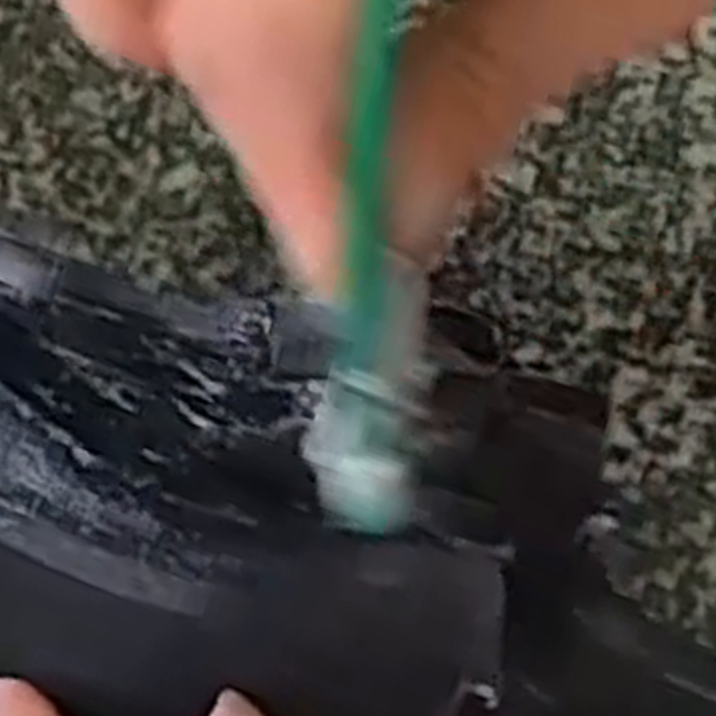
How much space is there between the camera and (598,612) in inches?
12.08

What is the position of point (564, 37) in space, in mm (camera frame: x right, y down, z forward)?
(28, -43, 206)

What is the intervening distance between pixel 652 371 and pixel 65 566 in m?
0.14

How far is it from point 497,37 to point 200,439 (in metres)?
0.10

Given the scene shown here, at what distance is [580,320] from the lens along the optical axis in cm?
34.9

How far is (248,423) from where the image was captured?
0.900 feet

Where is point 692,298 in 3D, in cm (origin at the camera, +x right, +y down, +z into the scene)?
(7.6, -1.3, 35.0)

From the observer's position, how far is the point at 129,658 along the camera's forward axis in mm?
284

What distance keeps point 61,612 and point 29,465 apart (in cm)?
2.8

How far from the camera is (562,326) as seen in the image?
13.69 inches

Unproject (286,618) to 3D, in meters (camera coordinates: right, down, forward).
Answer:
(-0.013, 0.046, 0.274)

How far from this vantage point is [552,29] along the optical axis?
0.672ft

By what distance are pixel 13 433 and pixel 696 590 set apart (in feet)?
0.47

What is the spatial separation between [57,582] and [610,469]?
123mm

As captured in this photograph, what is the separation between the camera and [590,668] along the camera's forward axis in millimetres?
310

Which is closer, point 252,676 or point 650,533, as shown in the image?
point 252,676

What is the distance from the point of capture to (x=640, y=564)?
1.061ft

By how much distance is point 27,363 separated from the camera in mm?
280
